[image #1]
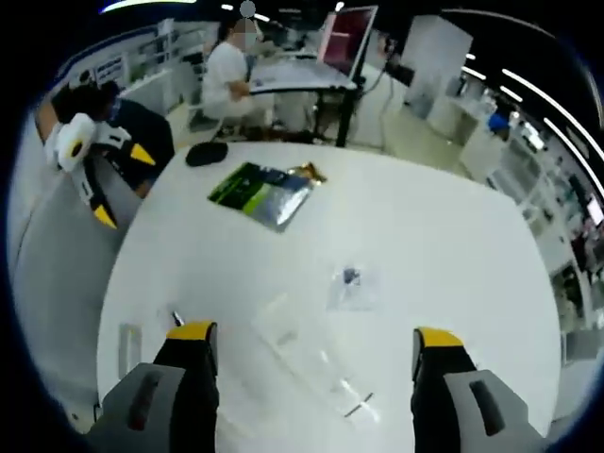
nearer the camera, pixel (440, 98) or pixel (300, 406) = Pixel (300, 406).
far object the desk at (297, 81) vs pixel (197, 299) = The desk at (297, 81).
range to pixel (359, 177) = 37.7 centimetres.
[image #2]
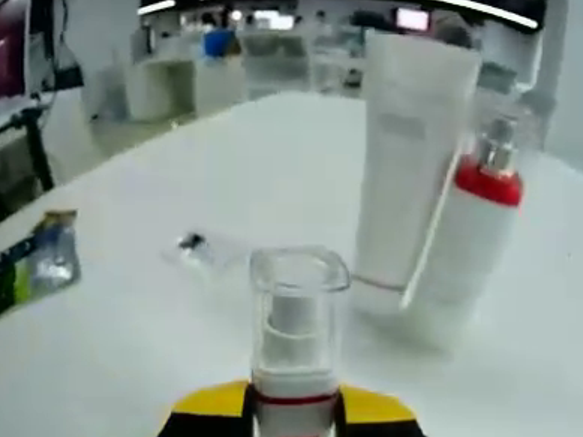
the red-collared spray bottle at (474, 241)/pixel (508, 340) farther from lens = Pixel (508, 340).
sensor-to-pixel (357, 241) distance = 20.2 centimetres.
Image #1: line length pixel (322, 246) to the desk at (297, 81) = 41.3 centimetres.
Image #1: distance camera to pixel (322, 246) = 27.8 centimetres.
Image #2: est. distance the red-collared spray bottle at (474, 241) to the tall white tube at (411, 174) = 4.9 centimetres.
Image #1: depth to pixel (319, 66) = 45.4 centimetres.
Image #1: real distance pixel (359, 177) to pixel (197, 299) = 34.7 centimetres.
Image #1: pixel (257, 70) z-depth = 46.8 centimetres.
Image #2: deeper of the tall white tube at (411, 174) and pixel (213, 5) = Pixel (213, 5).
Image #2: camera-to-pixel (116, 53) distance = 315.9 centimetres.
